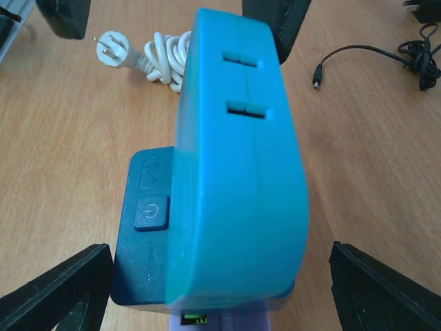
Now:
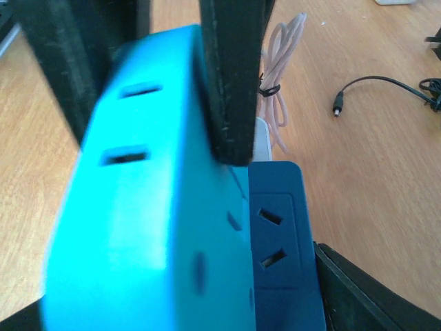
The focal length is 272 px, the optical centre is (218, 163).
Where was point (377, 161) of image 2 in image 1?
[357, 127]
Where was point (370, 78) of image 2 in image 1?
[349, 48]
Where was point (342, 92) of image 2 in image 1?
[321, 64]
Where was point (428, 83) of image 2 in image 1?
[406, 47]
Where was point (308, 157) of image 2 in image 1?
hidden
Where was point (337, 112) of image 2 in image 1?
[316, 84]
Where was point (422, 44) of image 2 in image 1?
[401, 9]
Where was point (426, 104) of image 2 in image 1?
[405, 67]
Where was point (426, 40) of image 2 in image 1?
[404, 4]
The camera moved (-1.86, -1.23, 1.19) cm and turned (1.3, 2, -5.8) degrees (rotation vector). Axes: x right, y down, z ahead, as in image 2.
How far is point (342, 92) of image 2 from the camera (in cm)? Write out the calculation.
Same point in image 1: (321, 64)
Lens distortion: small
Without the rotation = (321, 64) rotated by (-1.3, -2, 5.8) degrees = (318, 82)
Disparity in x = 318 - 342 = -24 px
Pixels from centre = 318 - 218 = 100 px
Depth = (focal length * move right - pixels from centre * move ahead) / disparity = (272 * (-1.86) - 100 * 1.19) / (-24) = (-505.92 - 119) / (-24) = -624.92 / (-24) = 26.0 cm
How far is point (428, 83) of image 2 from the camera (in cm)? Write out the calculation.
Same point in image 1: (406, 47)
Lens distortion: small
Without the rotation = (406, 47) rotated by (-1.3, -2, 5.8) degrees = (401, 75)
Disparity in x = 401 - 428 = -27 px
Pixels from centre = 401 - 218 = 183 px
Depth = (focal length * move right - pixels from centre * move ahead) / disparity = (272 * (-1.86) - 183 * 1.19) / (-27) = (-505.92 - 217.77) / (-27) = -723.69 / (-27) = 26.8 cm
